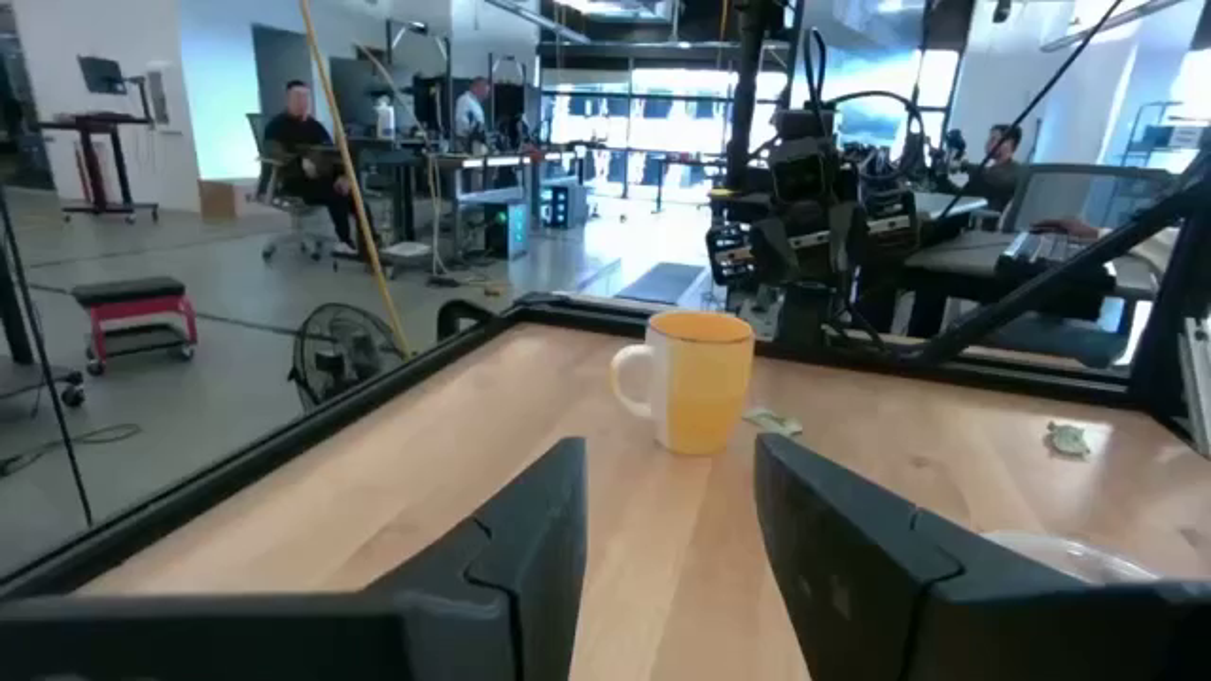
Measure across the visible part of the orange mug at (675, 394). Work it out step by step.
True size ≈ 11.6 cm
Edges: (666, 446), (691, 313)
Size in pixels = √((691 − 666)² + (446 − 313)²) = 135 px
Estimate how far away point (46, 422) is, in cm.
231.9
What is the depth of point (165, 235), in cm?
528.7
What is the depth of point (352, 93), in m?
4.432
